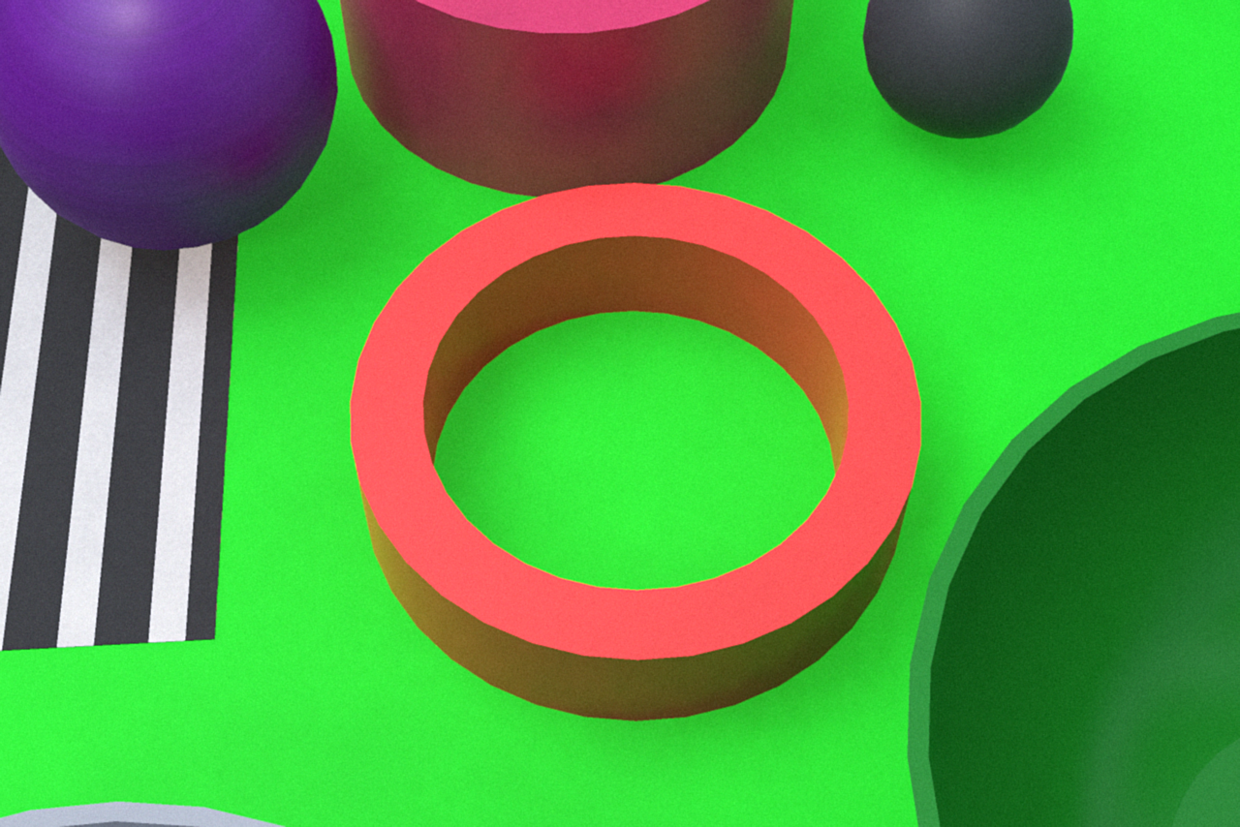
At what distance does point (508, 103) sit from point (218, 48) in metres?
0.061

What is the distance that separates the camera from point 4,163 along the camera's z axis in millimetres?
406

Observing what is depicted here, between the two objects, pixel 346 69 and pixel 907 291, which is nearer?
pixel 907 291

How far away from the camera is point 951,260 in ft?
1.291

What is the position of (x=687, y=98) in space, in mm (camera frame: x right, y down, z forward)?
(13, -63, 387)

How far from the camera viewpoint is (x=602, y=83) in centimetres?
37.4

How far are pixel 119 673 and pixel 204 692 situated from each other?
1.6 centimetres

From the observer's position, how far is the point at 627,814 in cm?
32.7

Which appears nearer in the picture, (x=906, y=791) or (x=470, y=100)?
(x=906, y=791)

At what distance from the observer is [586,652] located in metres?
0.317

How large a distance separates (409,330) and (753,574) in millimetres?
79

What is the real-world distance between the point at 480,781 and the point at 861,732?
0.218ft

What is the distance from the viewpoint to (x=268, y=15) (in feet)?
1.157

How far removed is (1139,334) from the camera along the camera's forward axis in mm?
384

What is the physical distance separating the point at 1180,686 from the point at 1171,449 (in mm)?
42

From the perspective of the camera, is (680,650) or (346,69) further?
(346,69)

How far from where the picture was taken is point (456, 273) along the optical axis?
0.361 metres

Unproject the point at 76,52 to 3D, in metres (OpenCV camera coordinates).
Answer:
(-0.096, -0.064, 0.342)

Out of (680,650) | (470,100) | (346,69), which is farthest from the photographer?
(346,69)

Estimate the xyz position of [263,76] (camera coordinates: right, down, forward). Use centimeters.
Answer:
(-6.5, -6.1, 35.1)

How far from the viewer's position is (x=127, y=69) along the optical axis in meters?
0.341

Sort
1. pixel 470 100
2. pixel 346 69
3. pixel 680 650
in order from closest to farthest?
pixel 680 650 < pixel 470 100 < pixel 346 69

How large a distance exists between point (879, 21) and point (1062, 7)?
0.119ft
